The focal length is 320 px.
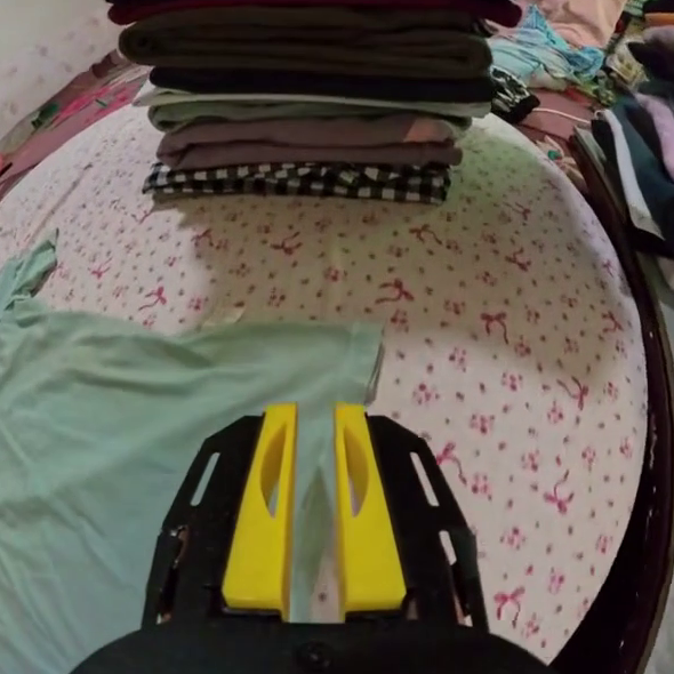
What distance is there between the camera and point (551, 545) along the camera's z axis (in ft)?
0.59

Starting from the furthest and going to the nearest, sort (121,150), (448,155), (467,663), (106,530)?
(121,150) → (448,155) → (106,530) → (467,663)

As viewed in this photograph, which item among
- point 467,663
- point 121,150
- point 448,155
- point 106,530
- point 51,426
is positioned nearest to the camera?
point 467,663

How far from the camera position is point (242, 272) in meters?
0.31

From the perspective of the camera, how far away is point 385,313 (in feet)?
0.92

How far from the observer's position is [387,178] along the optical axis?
34.2 cm

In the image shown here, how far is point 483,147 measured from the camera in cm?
42.5

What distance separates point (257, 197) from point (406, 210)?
17.2cm

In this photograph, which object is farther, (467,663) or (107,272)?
(107,272)

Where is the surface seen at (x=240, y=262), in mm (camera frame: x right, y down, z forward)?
(-95, -78, 317)

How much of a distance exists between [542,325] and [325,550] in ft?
0.88

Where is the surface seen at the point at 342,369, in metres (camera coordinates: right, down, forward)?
(0.004, 0.025, 0.249)

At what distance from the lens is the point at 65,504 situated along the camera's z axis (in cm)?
19.6

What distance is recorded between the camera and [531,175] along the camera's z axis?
1.295ft

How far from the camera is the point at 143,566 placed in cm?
17.5

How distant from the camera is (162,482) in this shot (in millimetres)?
208

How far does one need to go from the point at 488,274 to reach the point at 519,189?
0.593 ft

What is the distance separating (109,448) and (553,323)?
1.379 ft

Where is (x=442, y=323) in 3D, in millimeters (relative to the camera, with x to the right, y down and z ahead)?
(91, -13, 273)

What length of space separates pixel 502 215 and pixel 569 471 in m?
0.28

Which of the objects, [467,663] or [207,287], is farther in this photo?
[207,287]

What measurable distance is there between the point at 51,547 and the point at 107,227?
1.329ft

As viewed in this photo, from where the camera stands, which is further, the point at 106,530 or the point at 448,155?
the point at 448,155
